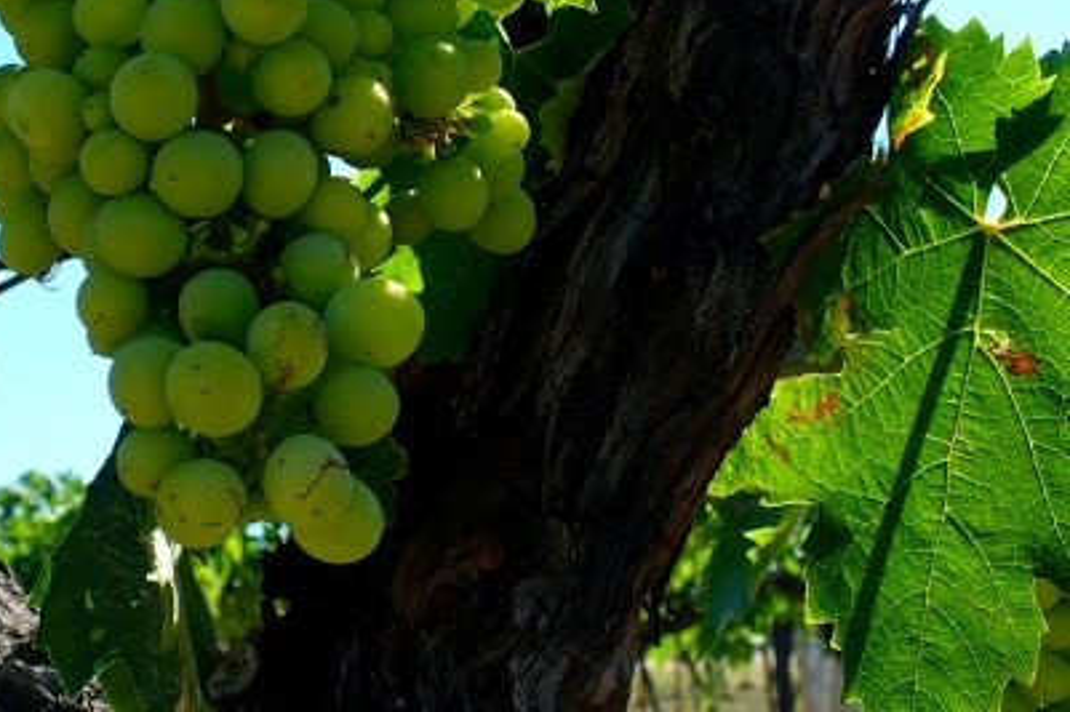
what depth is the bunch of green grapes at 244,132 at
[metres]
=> 0.611 m
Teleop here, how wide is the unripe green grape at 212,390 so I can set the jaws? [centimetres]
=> 2.0 cm
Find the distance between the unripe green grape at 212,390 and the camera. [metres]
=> 0.551 m
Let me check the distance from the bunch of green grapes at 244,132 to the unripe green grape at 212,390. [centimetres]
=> 7.8 cm
